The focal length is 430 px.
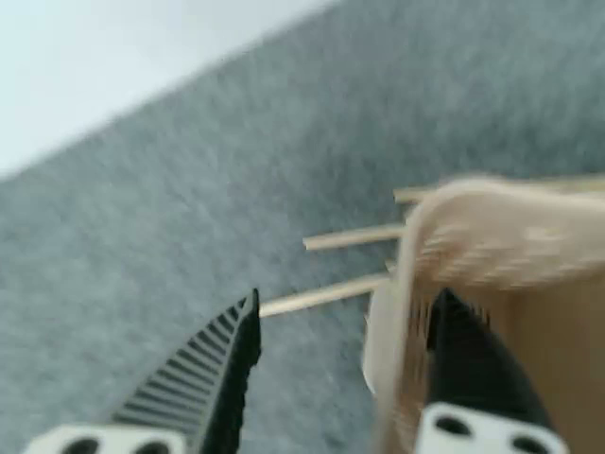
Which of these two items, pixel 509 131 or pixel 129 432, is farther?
pixel 509 131

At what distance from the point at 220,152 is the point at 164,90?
0.05 meters

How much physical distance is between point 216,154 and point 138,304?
8.9cm

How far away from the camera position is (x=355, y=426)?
206 millimetres

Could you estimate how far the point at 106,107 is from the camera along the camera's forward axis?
0.24 meters

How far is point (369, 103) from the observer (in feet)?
0.76

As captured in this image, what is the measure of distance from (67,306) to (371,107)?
193 mm

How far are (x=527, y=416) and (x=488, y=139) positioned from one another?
17.7 cm

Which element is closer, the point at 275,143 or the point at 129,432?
the point at 129,432

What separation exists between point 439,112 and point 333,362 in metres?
0.14

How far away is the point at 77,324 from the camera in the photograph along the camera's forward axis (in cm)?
22.5

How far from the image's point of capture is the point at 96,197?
0.771 feet

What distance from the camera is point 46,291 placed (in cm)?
23.0

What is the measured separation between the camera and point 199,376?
0.09 m

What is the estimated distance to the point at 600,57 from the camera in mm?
228

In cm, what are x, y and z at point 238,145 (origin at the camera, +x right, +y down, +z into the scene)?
(-2.9, -4.2, 23.4)

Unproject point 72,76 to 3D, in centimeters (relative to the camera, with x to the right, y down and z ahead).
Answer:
(-12.8, -8.5, 25.1)

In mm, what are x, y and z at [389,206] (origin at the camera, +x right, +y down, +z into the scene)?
(50, -8, 222)

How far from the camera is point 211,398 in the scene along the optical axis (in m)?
0.08

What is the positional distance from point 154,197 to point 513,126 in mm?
193
